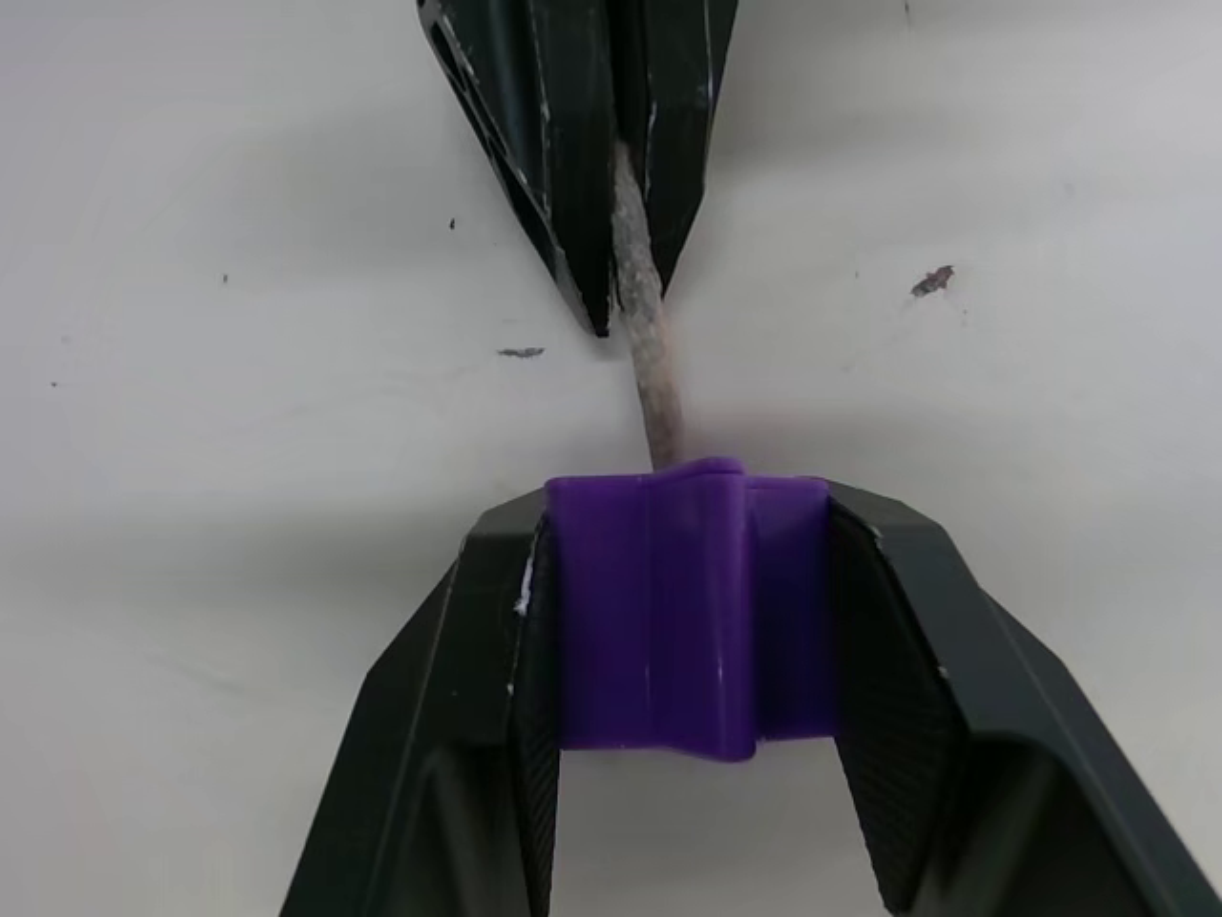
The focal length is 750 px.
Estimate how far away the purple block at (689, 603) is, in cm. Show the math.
Actual size ≈ 2.8 cm
Endpoints: (686, 467), (694, 754)
Size in pixels = √((694 - 686)² + (754 - 467)²) = 287 px
Distance = focal length × actual size / size in pixels = 750 × 2.8 / 287 = 7.3 cm
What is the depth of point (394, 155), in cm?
10.8
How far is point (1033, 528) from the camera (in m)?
0.104
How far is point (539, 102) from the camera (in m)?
0.079
